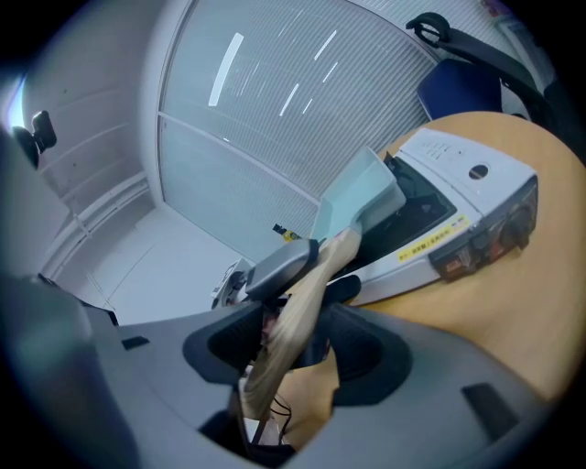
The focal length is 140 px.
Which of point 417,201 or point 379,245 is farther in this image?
point 379,245

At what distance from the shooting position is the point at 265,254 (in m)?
1.392

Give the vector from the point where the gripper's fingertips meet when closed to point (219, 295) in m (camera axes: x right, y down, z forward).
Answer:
(-0.082, 0.020, 0.039)

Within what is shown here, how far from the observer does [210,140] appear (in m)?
0.771

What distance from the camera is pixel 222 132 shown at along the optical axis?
2.380ft

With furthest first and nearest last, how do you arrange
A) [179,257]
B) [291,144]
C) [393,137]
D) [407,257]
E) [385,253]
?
[179,257] → [291,144] → [393,137] → [385,253] → [407,257]

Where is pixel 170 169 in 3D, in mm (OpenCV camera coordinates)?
(-1198, -626, 1011)

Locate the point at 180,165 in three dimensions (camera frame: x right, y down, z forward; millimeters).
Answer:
(-1007, -614, 955)

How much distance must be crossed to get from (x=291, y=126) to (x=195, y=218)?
1373mm

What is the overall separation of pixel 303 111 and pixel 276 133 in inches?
7.45

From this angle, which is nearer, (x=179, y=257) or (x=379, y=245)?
(x=379, y=245)

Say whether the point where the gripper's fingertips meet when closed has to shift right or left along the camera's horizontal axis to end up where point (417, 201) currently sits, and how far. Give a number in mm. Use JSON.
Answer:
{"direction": "right", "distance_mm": 152}

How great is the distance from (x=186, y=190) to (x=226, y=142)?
0.742 meters

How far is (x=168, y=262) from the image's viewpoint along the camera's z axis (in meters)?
1.221

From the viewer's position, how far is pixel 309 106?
545mm

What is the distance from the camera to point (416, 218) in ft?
0.415

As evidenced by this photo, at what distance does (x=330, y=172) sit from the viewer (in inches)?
29.18

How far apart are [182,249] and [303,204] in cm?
144.6

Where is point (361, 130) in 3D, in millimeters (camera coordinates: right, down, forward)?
(333, -513, 551)

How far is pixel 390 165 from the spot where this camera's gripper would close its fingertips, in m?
0.299

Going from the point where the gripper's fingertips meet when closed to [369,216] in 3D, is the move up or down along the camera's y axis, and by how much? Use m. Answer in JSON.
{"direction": "up", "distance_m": 0.073}

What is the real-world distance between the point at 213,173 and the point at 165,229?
3.709 feet

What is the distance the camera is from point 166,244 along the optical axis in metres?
1.290

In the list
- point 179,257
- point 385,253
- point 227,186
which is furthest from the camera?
point 179,257

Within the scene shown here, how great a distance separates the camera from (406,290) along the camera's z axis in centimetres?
14.7

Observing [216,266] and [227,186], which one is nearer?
[227,186]

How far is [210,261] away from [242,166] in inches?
42.77
